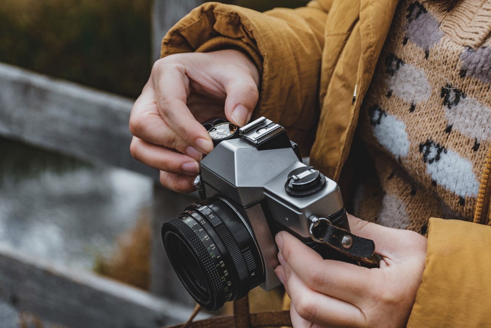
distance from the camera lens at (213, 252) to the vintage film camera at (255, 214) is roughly 3.4 centimetres
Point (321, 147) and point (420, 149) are 8.7 centimetres apart.
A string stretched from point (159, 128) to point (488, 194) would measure 22.3 centimetres.
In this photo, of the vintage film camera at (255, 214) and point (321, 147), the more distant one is point (321, 147).
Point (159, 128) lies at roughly 49.5 centimetres from the camera.
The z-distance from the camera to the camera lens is 43.1 centimetres.
